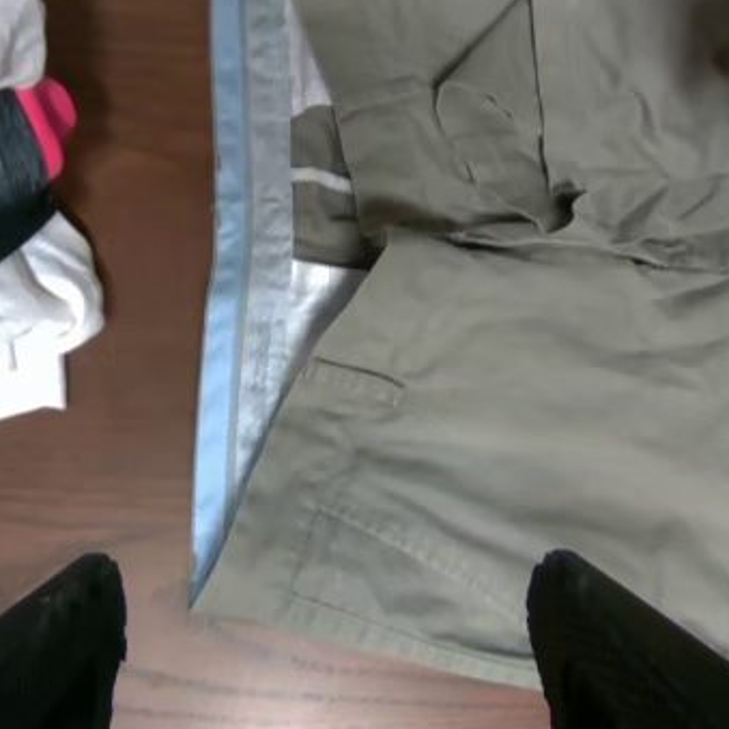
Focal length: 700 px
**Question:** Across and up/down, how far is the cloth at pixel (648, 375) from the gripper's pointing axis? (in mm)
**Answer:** right: 173 mm / down: 111 mm

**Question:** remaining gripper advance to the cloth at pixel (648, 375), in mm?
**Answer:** 263 mm

